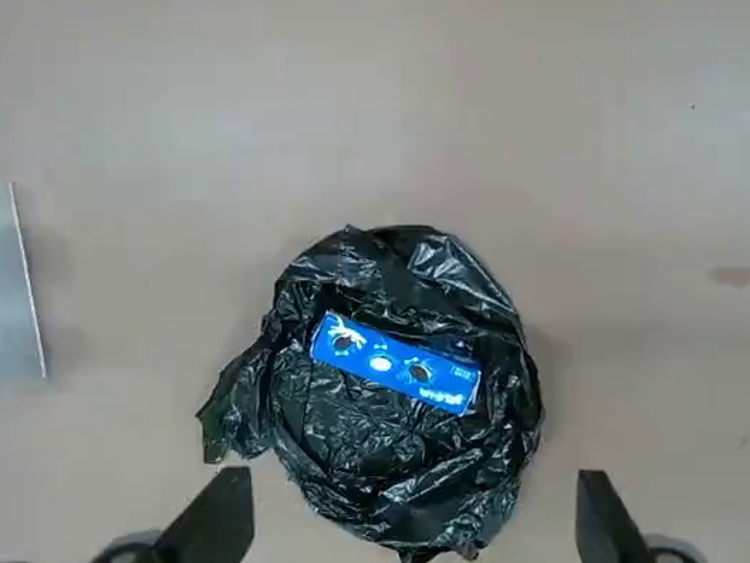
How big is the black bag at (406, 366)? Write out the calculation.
Real size ≈ 35.8 cm
Edges: (325, 517), (470, 249)
Size in the image = √((470 - 325)² + (517 - 249)²) = 305 px
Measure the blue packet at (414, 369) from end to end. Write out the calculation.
Real size ≈ 17.9 cm
Edges: (316, 333), (475, 392)
Size in the image = √((475 - 316)² + (392 - 333)²) = 170 px
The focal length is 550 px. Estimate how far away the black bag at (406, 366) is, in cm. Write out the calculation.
Depth = focal length × real size / size in the image = 550 × 35.8 / 305 = 64.6 cm
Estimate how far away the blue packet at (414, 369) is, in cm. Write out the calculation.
Depth = focal length × real size / size in the image = 550 × 17.9 / 170 = 57.9 cm
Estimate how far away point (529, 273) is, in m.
0.62
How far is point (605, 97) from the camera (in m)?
0.58
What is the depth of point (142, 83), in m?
0.58
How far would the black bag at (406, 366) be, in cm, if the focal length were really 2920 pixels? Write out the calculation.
Depth = focal length × real size / size in the image = 2920 × 35.8 / 305 = 342.7 cm
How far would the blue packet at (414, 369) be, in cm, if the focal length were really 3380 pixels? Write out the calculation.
Depth = focal length × real size / size in the image = 3380 × 17.9 / 170 = 355.9 cm
